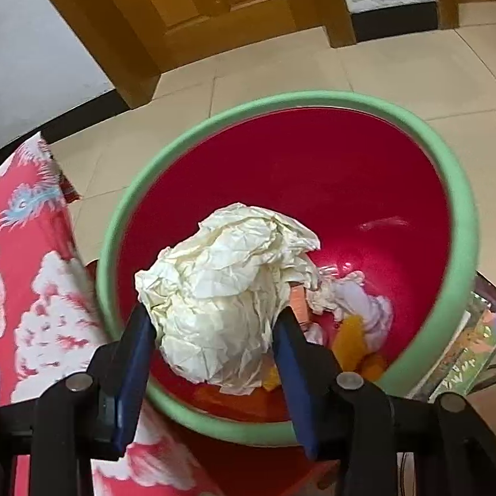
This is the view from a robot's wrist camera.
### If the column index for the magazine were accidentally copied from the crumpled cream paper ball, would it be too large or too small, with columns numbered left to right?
too small

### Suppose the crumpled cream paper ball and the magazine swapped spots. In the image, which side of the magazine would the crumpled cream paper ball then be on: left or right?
right

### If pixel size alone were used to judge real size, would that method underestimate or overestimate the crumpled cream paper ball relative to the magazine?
overestimate

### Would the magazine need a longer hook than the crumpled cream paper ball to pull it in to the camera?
yes

